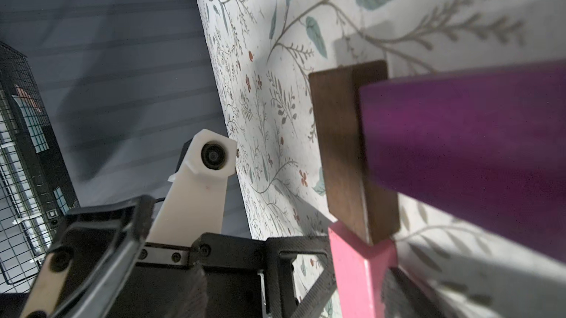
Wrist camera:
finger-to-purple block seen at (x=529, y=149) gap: 8.3 centimeters
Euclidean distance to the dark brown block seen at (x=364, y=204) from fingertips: 3.8 centimeters
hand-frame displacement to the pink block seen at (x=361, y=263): right 2.4 centimeters, up 0.4 centimeters, forward 0.4 centimeters
